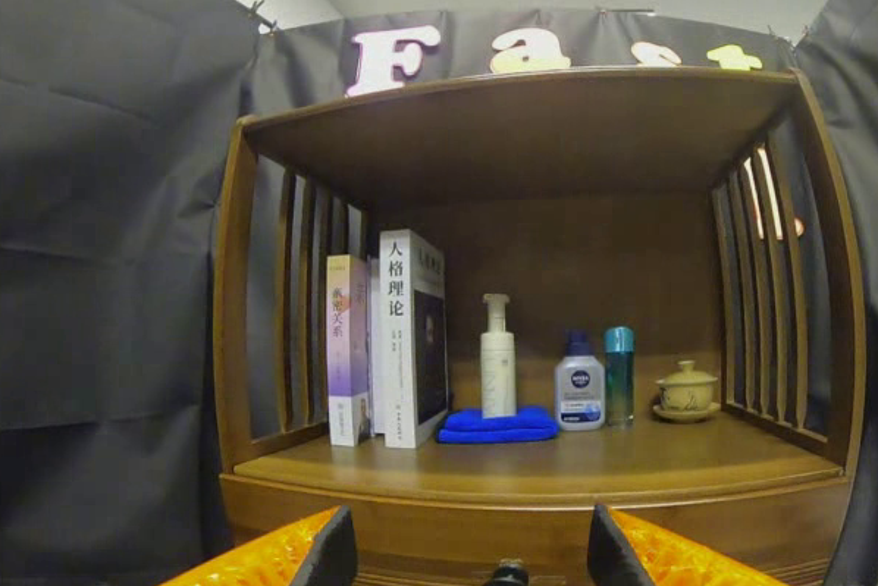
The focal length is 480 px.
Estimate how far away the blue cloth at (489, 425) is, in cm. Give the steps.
Physical span ~ 13.2 cm
Edges: (437, 430), (554, 421)
Span in pixels = sqrt((554 - 437)**2 + (430 - 421)**2) = 117 px
Depth = focal length * physical span / span in pixels = 480 * 13.2 / 117 = 54.2 cm
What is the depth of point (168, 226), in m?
0.872
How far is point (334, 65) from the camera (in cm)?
122.4
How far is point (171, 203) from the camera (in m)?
0.888
